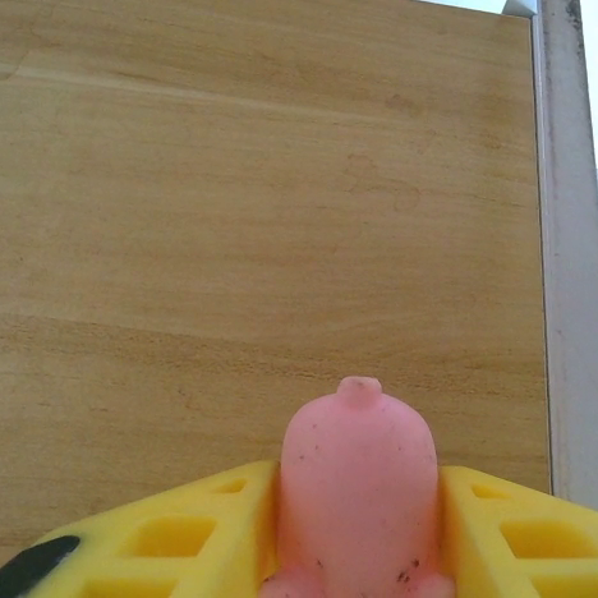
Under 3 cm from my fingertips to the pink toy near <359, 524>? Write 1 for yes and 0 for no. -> 1
